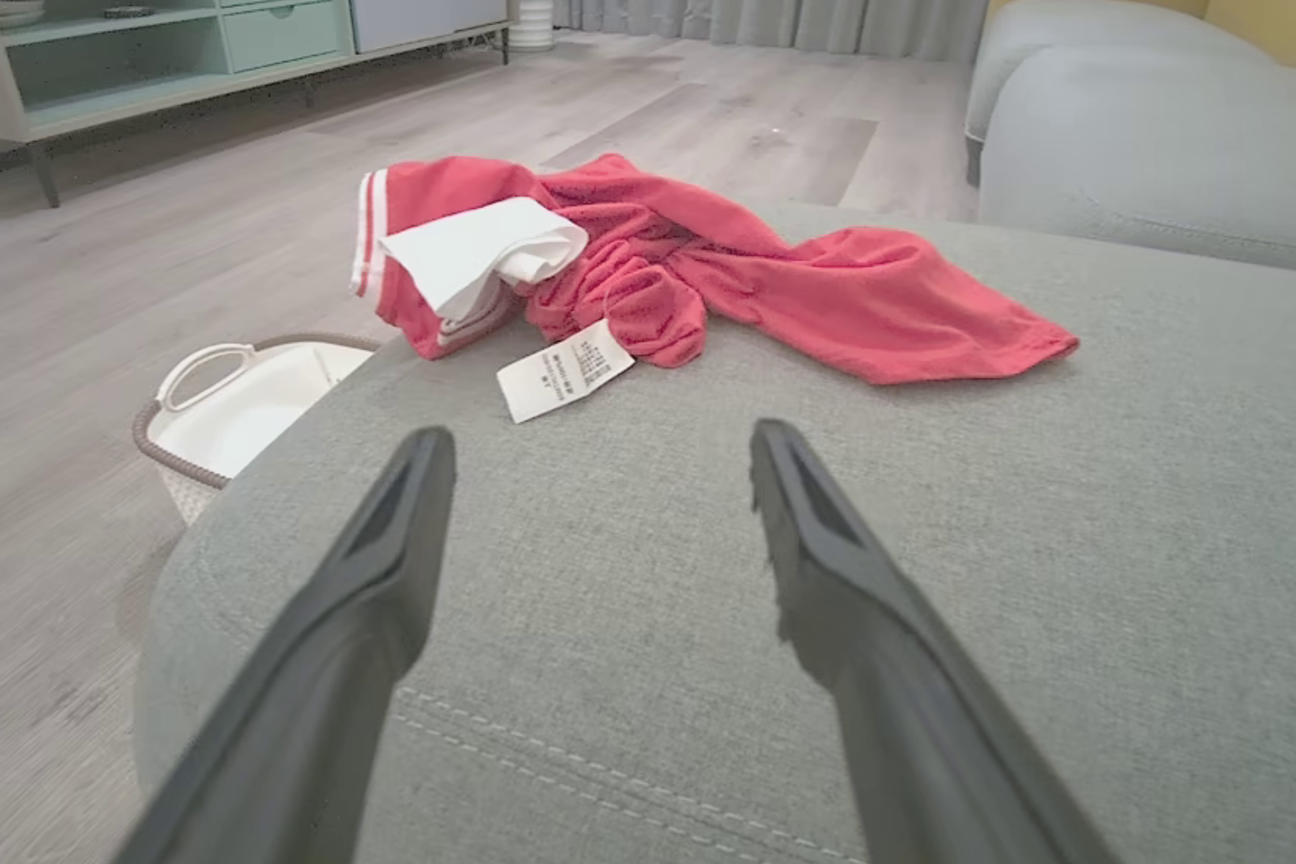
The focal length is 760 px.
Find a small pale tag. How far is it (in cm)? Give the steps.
Location: (546, 380)
Opposite edges: (507, 400), (618, 345)
Span in pixels = sqrt((618 - 507)**2 + (400 - 345)**2) = 124 px
True span ~ 5.6 cm
Distance from the camera = focal length * true span / span in pixels = 760 * 5.6 / 124 = 34.3 cm
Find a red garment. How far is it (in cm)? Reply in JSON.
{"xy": [859, 297], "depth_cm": 33.3}
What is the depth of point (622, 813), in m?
0.213
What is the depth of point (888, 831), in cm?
6.3
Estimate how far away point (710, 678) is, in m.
0.229
